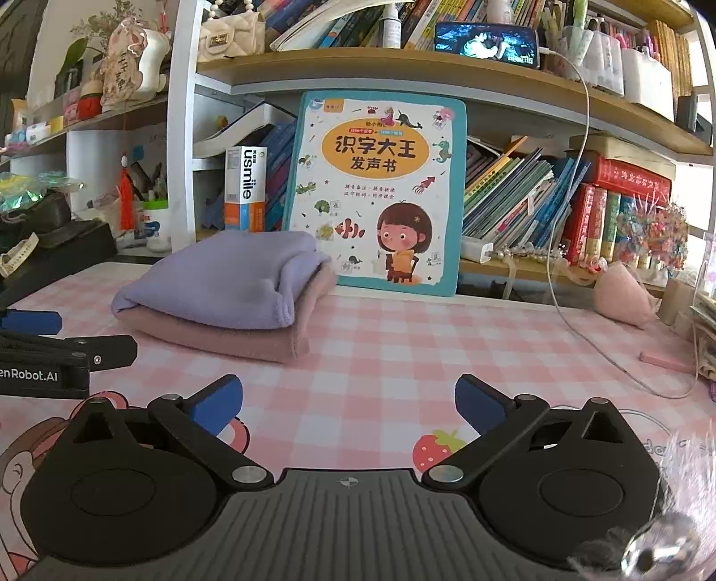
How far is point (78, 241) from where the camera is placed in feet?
1.52

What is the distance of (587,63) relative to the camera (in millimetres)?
282

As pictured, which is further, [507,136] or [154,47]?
[507,136]

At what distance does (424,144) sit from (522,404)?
0.41 metres

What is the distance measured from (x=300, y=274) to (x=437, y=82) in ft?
1.29

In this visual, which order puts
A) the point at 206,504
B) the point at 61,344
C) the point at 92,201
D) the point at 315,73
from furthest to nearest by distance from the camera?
the point at 92,201
the point at 315,73
the point at 61,344
the point at 206,504

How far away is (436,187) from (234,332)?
1.037ft

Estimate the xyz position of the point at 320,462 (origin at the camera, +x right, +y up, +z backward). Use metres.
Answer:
(-0.015, -0.094, -0.175)

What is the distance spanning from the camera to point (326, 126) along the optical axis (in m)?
0.43

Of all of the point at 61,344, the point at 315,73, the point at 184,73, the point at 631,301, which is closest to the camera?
the point at 61,344

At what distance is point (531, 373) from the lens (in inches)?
10.22

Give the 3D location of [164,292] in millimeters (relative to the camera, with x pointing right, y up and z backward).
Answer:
(-160, 5, -263)

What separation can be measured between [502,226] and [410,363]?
1.058 feet

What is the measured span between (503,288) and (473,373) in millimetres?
227

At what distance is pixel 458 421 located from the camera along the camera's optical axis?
8.22 inches

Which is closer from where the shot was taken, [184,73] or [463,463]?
[463,463]

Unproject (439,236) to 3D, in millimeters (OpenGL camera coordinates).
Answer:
(121, 82, -422)

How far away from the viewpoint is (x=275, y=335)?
10.02 inches

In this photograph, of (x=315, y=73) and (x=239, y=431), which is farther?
(x=315, y=73)

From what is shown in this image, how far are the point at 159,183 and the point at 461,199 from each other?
1.976 feet

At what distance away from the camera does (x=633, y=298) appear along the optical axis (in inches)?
13.28

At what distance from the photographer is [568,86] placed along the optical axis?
1.031ft

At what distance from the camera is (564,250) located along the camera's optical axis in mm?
433
